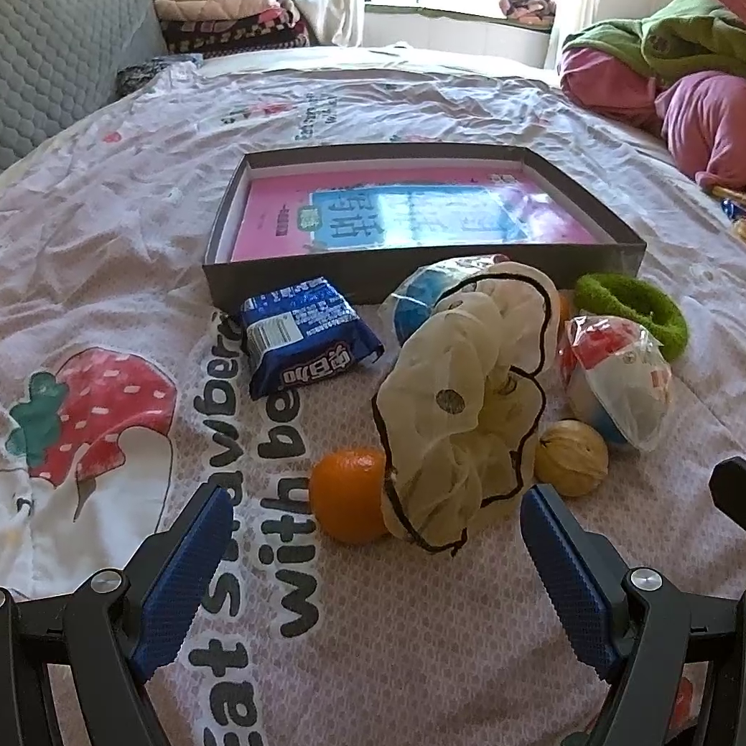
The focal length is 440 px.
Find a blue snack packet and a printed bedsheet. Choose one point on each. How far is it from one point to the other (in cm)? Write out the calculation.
Blue snack packet: at (306, 339), depth: about 20.6 cm
Printed bedsheet: at (29, 279), depth: about 27.7 cm
Difference across the image: about 26.5 cm
Depth difference = 27.7 - 20.6 = 7.1 cm
Total distance = sqrt(difference across the image^2 + depth difference^2) = sqrt(26.5^2 + 7.1^2) = 27.4 cm
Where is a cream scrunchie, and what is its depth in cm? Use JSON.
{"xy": [465, 411], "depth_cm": 13.4}
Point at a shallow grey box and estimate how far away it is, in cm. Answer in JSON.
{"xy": [340, 280], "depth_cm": 25.4}
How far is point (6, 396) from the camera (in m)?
0.19
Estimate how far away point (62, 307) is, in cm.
26.2
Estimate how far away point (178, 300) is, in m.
0.27
